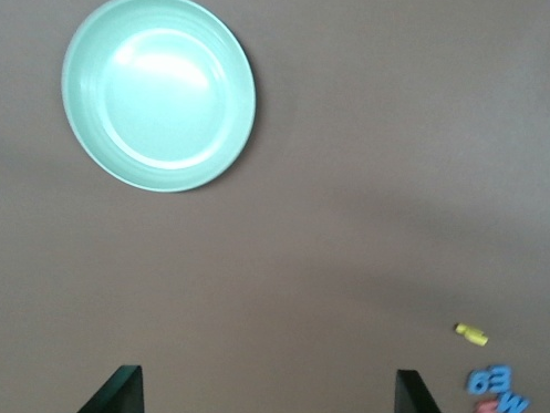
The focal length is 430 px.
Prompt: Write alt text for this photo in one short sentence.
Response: A pale green plate and a few small colourful objects lie on a plain brownish-grey surface, seen from above.

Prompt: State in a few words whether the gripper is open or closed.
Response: Open

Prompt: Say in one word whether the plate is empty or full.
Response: Empty

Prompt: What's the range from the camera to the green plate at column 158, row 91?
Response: From the lens, the green plate at column 158, row 91 is about 479 mm away.

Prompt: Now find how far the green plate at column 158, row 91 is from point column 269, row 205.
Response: The segment joining point column 269, row 205 and the green plate at column 158, row 91 has a length of 174 mm.

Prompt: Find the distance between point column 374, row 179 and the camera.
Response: Point column 374, row 179 has a depth from the camera of 495 mm.

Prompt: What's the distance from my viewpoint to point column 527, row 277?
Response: Point column 527, row 277 has a depth from the camera of 513 mm.

